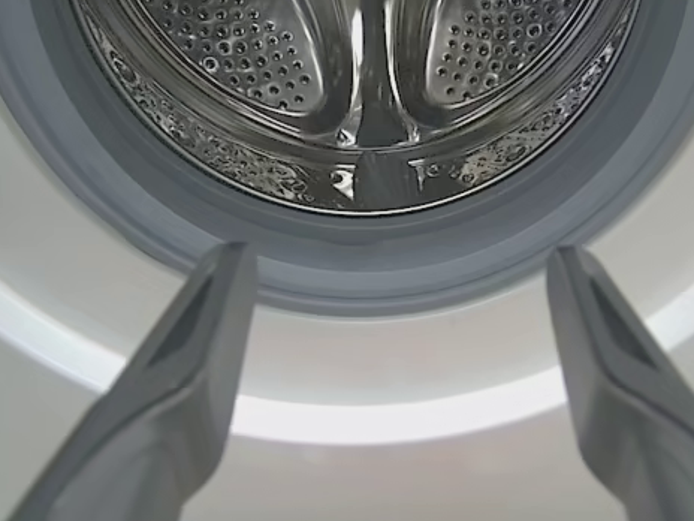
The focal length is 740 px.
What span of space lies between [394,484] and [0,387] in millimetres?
213

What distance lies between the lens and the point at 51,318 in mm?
383

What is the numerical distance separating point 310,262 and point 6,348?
148 mm

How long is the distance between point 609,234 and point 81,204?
0.25 m

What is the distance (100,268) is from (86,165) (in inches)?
2.28

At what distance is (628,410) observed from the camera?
72mm

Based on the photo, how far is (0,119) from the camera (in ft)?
1.04

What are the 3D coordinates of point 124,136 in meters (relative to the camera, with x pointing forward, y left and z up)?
(0.349, 0.104, 0.058)

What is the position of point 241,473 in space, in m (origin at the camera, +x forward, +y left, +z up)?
(0.428, 0.057, -0.115)

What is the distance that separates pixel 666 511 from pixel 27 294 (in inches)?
14.11

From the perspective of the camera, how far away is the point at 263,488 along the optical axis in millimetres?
435

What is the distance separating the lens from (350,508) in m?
0.45

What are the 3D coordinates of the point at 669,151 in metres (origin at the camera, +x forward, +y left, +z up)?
(0.323, -0.148, 0.048)

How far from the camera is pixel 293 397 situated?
0.42 meters

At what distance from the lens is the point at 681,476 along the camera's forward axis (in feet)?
0.21

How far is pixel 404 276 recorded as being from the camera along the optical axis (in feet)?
1.22

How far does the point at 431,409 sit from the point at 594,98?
0.19m

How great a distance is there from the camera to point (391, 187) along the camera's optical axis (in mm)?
410
